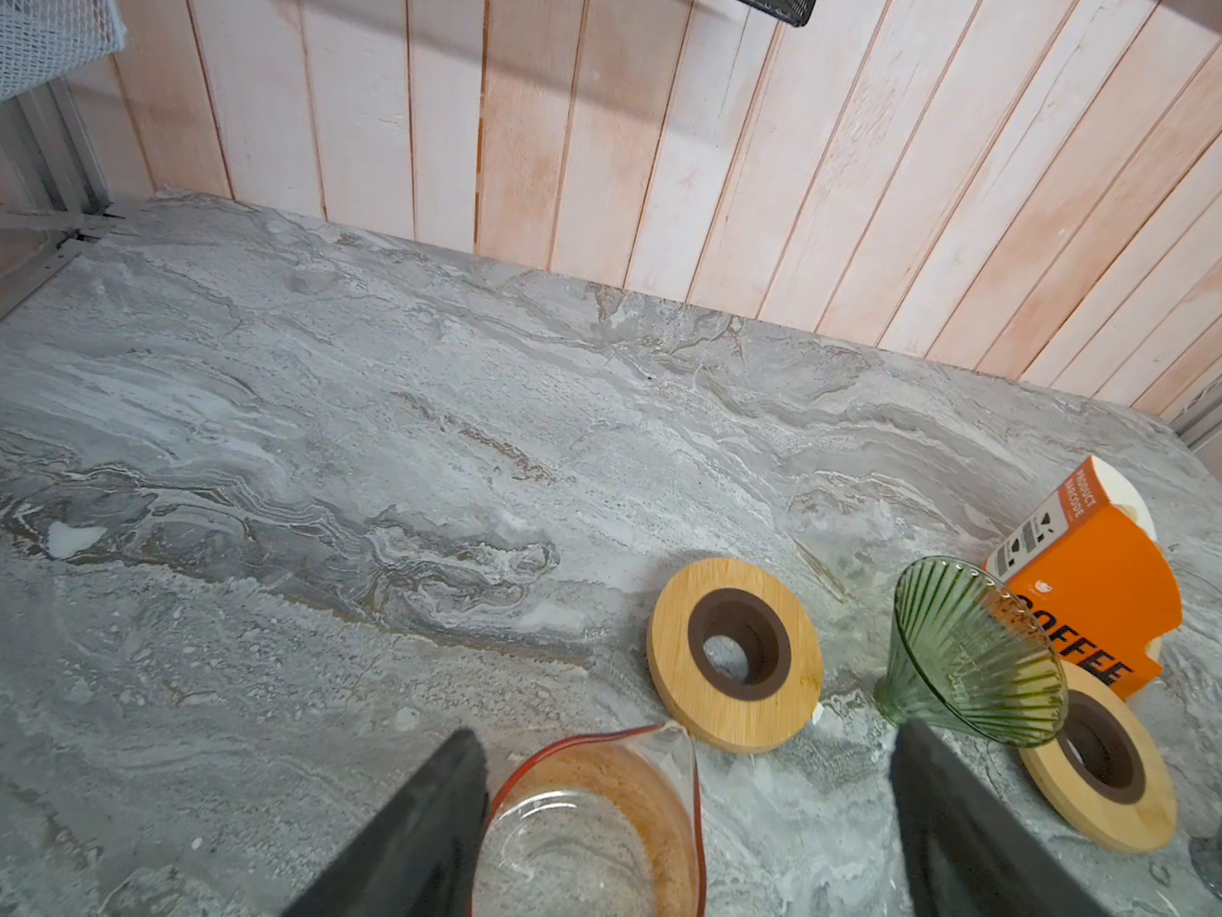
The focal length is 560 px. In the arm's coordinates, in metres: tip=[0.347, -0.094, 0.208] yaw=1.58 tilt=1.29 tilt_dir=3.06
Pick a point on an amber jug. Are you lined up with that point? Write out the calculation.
Amber jug: at (596, 826)
Spot straight below the gripper: below the image
Gap right in the image ≈ 0.017 m
Gap up in the image ≈ 0.037 m
Image right, in the arm's axes = (cos(yaw), sin(yaw)) = (cos(1.58), sin(1.58)) = (-0.009, 1.000)
Image up, in the arm's axes = (-sin(yaw), cos(yaw)) = (-1.000, -0.009)
Move = gap right × image right + gap up × image up = 0.017 × (-0.009, 1.000) + 0.037 × (-1.000, -0.009) = (-0.037, 0.017) m
Target = tip + move = (0.347, -0.094) + (-0.037, 0.017) = (0.310, -0.077) m
Length of the move = √((-0.037)² + 0.017²) = 0.041 m
Lined up (within 0.02 m)? 0.041 ≥ 0.02, so no
